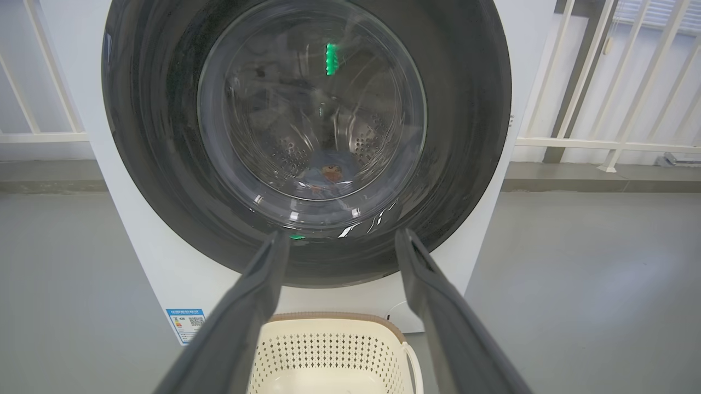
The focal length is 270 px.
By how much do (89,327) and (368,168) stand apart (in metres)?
0.678

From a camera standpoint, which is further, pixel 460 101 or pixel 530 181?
pixel 530 181

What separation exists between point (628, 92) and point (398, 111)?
1332mm

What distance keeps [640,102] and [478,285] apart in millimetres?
1131

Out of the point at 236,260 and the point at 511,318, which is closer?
the point at 236,260

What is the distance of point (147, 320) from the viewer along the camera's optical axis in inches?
22.11

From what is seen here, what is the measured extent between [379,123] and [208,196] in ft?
0.789

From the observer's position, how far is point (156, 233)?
37.7cm

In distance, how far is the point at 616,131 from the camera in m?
1.137

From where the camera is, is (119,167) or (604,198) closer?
(119,167)

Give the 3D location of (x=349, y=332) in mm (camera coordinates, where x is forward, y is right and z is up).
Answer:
(469, -3, -249)

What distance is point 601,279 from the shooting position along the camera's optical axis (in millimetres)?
707

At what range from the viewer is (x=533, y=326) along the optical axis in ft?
1.881

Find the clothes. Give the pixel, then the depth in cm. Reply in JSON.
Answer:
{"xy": [328, 174], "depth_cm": 38.9}

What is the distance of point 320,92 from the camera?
0.336 metres

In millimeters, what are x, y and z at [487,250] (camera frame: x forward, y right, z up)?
(807, 414, -178)

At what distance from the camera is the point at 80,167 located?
94.5 centimetres

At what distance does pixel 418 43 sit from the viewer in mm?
278
